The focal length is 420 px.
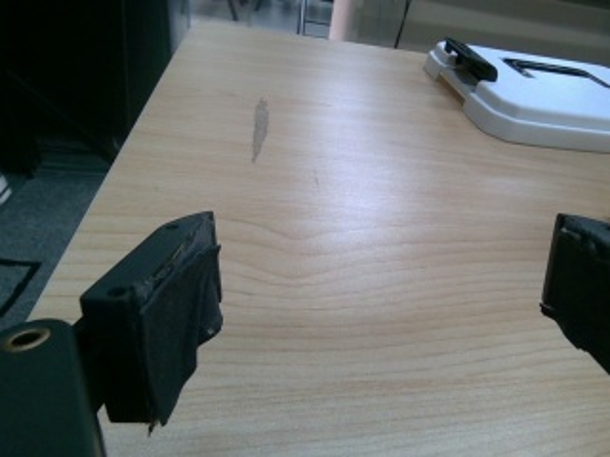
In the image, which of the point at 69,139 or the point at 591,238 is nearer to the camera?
the point at 591,238

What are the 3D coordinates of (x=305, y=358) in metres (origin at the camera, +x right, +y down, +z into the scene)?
(0.001, 0.044, 0.141)

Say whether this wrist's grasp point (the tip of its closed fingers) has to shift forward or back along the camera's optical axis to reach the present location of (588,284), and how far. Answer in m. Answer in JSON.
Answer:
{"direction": "back", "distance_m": 0.030}

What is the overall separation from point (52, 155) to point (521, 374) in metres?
1.413

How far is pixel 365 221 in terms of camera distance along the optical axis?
0.205 meters

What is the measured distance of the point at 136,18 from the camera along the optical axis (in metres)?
1.064

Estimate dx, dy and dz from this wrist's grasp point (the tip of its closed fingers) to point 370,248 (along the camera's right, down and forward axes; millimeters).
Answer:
(11, 2, 78)

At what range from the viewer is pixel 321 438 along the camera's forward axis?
12.0 centimetres

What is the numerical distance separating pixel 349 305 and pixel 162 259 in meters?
0.101

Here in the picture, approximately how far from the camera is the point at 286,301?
0.522 feet

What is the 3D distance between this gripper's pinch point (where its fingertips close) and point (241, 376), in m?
0.060

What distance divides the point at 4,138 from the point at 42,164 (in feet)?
0.473

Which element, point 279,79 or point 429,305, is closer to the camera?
point 429,305

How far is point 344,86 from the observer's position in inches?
13.97

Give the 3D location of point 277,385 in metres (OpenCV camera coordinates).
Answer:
(-0.008, 0.050, 0.132)

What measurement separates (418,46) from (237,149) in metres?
1.284

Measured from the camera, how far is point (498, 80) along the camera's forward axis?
33.6 cm

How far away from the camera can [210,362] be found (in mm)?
136

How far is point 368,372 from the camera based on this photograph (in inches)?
5.45

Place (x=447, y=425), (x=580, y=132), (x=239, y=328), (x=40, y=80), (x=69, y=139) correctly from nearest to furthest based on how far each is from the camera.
(x=447, y=425), (x=239, y=328), (x=580, y=132), (x=40, y=80), (x=69, y=139)

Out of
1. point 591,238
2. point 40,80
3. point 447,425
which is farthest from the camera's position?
point 40,80

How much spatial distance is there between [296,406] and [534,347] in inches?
3.81

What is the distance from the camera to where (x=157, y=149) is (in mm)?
234

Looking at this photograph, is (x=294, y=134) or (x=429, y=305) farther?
(x=294, y=134)

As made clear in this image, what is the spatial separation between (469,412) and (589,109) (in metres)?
0.299

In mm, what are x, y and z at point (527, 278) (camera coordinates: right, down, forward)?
(105, 24, 186)

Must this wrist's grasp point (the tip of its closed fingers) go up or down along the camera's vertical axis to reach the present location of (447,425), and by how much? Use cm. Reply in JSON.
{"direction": "down", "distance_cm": 5.5}
